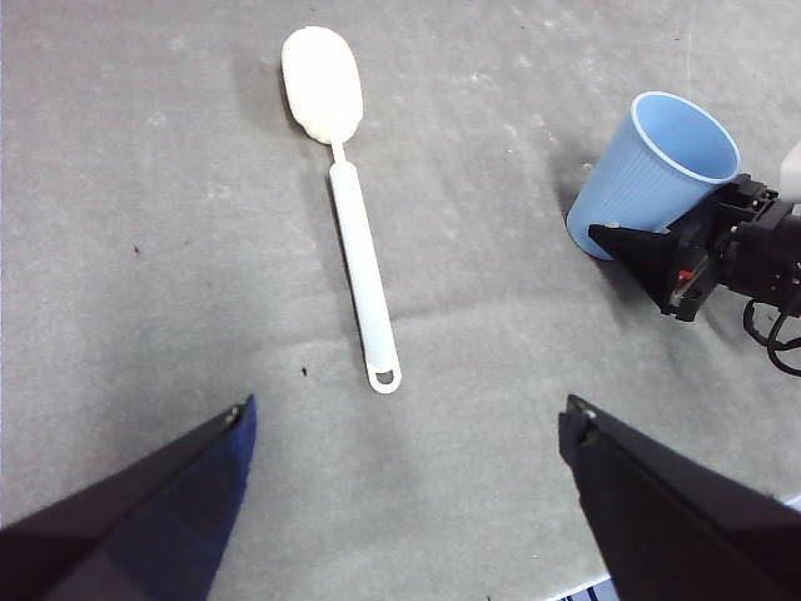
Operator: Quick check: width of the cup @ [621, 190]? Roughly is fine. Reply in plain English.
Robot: 0.07 m, roughly.
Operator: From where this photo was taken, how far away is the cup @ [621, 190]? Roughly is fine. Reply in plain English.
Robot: Roughly 0.40 m from the viewpoint.
